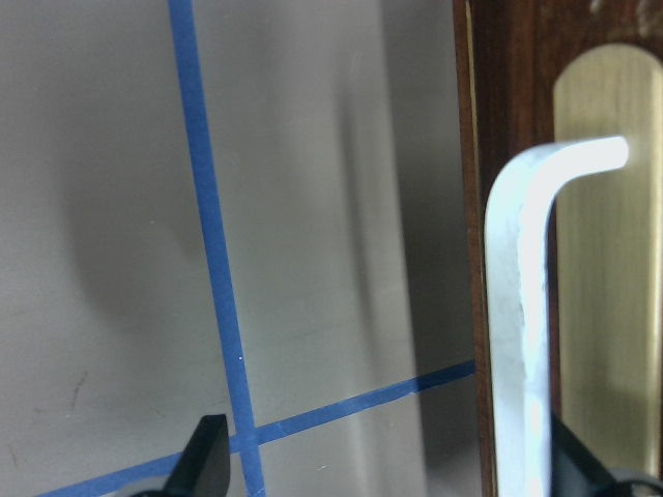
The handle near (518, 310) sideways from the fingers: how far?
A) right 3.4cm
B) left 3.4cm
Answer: A)
